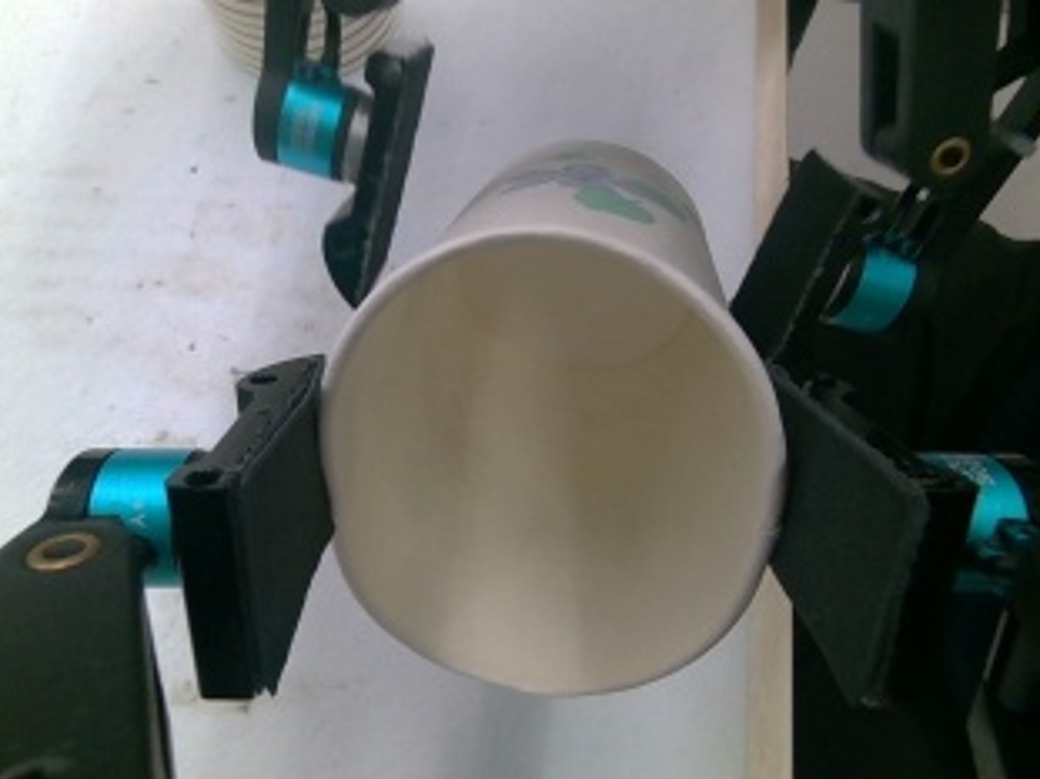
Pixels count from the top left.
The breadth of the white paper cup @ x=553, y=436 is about 5.6 centimetres.
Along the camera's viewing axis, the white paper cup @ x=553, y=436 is 14.6 centimetres out.
